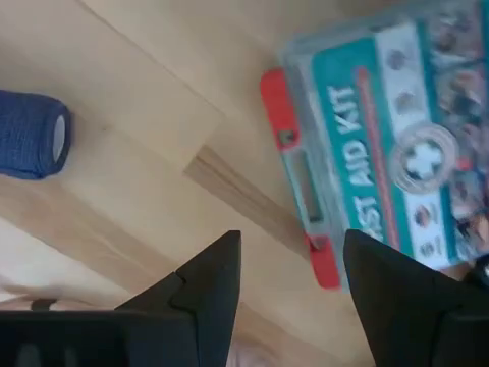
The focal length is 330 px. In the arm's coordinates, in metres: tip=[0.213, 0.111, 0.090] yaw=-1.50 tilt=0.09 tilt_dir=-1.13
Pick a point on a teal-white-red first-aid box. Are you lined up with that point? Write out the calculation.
Teal-white-red first-aid box: pixel (414, 143)
Where the gripper would land: (265, 160)
Gap right in the picture ≈ 0.066 m
Gap up in the picture ≈ 0.021 m
Picture right, in the arm's axes = (cos(yaw), sin(yaw)) = (cos(-1.50), sin(-1.50)) = (0.071, -0.997)
Picture up, in the arm's axes = (-sin(yaw), cos(yaw)) = (0.997, 0.071)
Move = gap right * picture right + gap up * picture up = 0.066 * (0.071, -0.997) + 0.021 * (0.997, 0.071) = (0.026, -0.064) m
New position = tip + move = (0.213, 0.111) + (0.026, -0.064) = (0.239, 0.047) m
Distance to move = sqrt(0.026^2 + (-0.064)^2) = 0.069 m
Lined up (within 0.02 m)? 0.069 >= 0.02, so no
